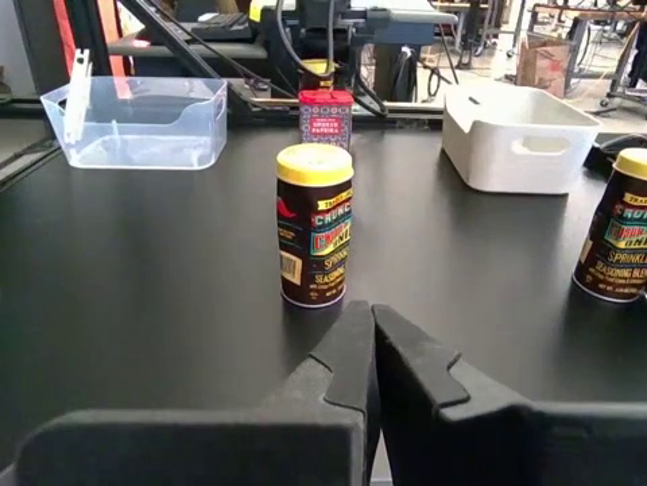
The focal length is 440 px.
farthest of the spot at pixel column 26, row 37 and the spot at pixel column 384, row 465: the spot at pixel column 26, row 37
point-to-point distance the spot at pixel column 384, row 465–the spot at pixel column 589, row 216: 39 cm
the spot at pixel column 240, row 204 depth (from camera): 48 cm
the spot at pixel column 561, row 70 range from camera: 359 cm
